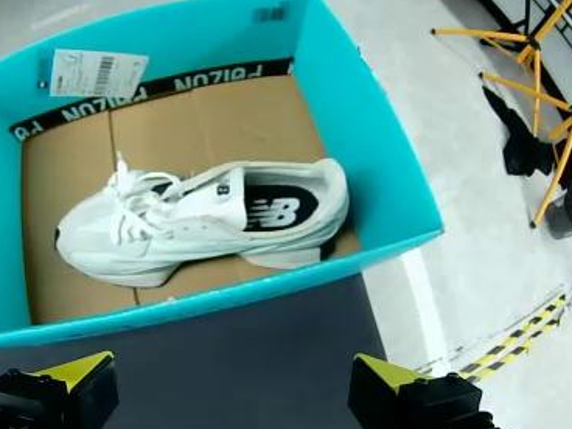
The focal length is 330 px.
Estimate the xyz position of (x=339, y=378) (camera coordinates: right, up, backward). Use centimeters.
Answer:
(6.4, -17.6, -32.5)

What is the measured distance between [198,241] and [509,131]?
6.585 feet

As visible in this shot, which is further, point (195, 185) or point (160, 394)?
point (160, 394)

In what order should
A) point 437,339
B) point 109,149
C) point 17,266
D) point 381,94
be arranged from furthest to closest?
point 437,339
point 109,149
point 17,266
point 381,94

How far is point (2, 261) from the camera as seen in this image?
0.824 feet

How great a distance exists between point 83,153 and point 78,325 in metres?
0.27

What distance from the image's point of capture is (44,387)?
0.195 feet

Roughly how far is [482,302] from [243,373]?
1.31 metres

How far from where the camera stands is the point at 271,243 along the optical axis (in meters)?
0.27

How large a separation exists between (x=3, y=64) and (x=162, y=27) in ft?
0.58

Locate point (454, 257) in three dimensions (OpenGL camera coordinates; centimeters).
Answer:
(72.6, -16.3, -126.7)

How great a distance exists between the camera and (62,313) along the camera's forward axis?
0.29 metres

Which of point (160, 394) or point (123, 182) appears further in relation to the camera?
point (160, 394)

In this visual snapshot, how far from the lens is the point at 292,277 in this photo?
0.20 metres

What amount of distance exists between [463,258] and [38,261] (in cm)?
144.8

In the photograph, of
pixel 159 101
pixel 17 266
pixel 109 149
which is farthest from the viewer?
pixel 159 101

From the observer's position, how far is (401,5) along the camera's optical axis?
180.8cm

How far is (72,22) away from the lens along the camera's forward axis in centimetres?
144.0

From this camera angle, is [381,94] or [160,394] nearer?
[381,94]

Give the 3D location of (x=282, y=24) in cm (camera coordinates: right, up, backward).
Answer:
(0.3, 22.1, -33.8)

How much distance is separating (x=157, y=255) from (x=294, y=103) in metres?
0.27

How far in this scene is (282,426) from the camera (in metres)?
0.30

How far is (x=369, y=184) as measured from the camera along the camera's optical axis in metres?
0.32
